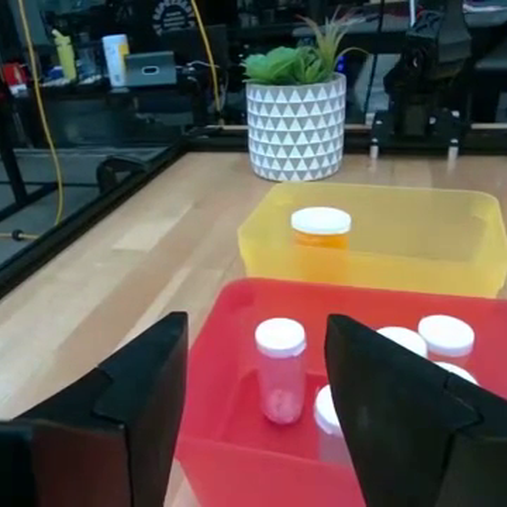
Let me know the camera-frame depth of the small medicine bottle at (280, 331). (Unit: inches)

The small medicine bottle at (280, 331) lies at roughly 10in from the camera.

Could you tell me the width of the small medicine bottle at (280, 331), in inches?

From the image, the width of the small medicine bottle at (280, 331) is estimated at 1in.

